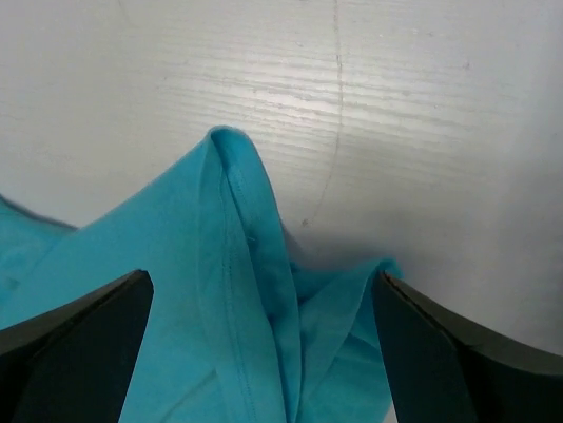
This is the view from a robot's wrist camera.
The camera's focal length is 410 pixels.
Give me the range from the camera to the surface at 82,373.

about 95 mm

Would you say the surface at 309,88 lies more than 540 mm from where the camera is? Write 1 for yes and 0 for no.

0

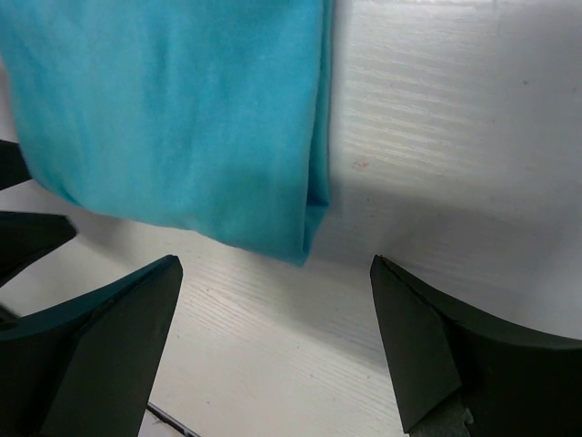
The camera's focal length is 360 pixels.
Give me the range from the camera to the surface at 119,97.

about 151 mm

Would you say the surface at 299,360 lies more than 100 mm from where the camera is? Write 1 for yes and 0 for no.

1

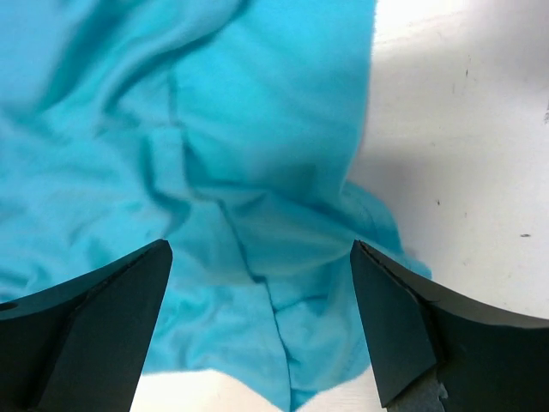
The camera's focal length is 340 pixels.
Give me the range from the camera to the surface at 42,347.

about 67 mm

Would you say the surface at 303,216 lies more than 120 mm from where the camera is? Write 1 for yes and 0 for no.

1

